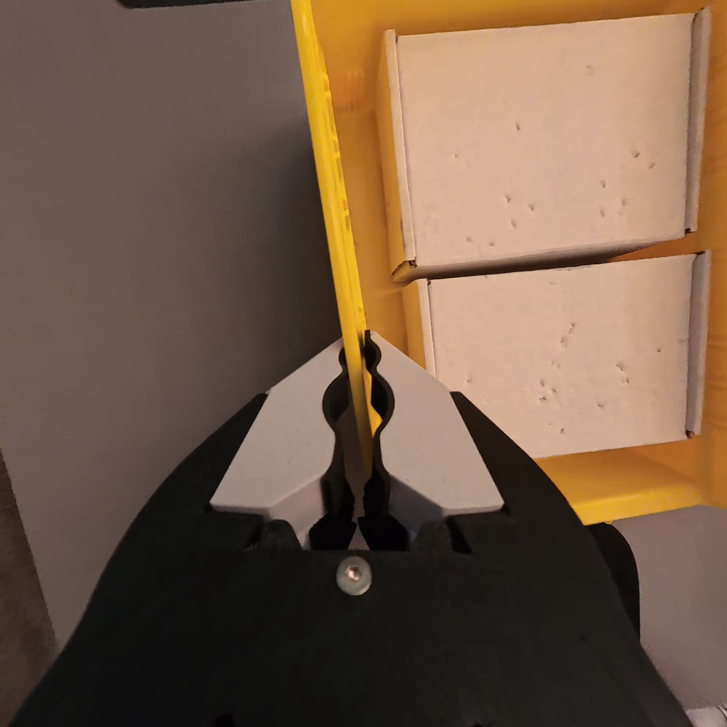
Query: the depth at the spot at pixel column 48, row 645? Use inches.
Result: 39.8 inches
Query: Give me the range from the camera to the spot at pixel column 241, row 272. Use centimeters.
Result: 20.6 centimeters
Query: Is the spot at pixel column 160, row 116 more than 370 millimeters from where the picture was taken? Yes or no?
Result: no
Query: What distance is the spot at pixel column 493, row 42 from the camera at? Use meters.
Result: 0.143 meters
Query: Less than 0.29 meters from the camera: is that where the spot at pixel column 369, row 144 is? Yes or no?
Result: yes
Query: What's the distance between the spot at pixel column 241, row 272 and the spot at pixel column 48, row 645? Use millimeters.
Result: 1604 millimeters
